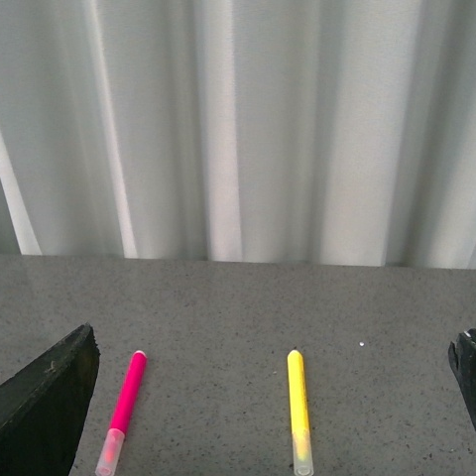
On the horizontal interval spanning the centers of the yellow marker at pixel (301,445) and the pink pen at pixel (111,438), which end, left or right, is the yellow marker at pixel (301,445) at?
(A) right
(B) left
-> A
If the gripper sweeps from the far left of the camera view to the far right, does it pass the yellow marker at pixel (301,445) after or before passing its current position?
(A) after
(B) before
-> A
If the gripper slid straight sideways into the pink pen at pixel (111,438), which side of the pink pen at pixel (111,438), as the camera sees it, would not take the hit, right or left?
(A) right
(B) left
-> B
